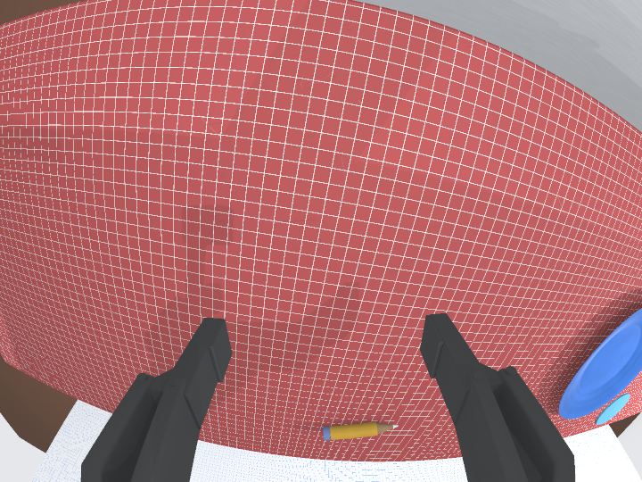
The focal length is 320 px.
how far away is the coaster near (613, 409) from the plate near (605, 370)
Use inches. 8.8
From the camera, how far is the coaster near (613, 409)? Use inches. 15.6
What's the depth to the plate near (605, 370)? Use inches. 13.0
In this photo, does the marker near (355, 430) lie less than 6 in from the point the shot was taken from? Nope
